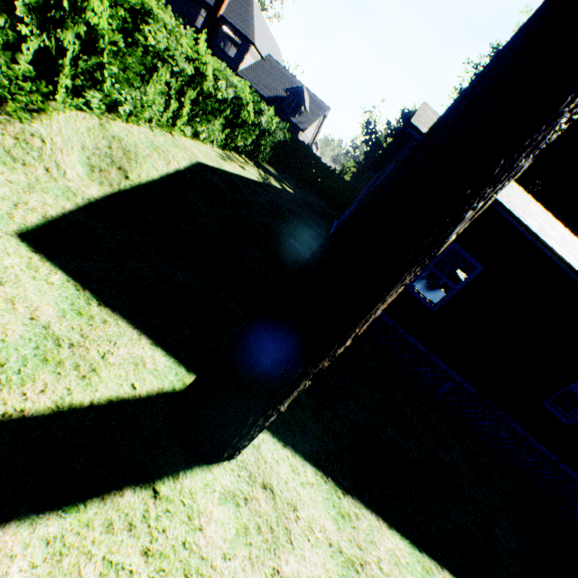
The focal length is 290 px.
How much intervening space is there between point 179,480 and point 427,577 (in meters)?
3.55

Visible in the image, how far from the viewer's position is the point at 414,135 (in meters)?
5.48

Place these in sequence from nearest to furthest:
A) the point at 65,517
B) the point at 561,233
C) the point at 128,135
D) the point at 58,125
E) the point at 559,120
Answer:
the point at 559,120, the point at 65,517, the point at 58,125, the point at 128,135, the point at 561,233

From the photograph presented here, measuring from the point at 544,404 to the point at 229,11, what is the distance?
45.6 metres

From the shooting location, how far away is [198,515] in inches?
103

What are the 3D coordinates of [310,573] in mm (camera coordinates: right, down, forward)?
(210, 2812, 2861)

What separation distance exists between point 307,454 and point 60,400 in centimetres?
296

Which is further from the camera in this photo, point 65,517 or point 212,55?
point 212,55

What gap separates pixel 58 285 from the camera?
344 centimetres

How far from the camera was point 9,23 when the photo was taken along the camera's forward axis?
4.12 meters

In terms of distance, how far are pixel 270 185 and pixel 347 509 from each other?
39.0 ft

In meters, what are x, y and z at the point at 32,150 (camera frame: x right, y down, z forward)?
(-4.28, -2.31, 4.81)

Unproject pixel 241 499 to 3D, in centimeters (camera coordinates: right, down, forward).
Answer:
(-49, 216, 296)

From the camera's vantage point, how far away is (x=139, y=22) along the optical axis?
5496 millimetres

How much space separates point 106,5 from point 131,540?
23.0 feet

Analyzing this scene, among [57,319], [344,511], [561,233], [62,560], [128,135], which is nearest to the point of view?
[62,560]

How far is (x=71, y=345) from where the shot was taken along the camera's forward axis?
9.92 ft

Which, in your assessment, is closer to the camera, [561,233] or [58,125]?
[58,125]

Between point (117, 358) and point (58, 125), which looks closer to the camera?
point (117, 358)

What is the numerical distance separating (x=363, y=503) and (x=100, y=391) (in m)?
3.63

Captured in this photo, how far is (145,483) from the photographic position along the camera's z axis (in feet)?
8.35

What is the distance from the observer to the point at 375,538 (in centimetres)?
365

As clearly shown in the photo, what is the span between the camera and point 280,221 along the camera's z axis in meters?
9.64
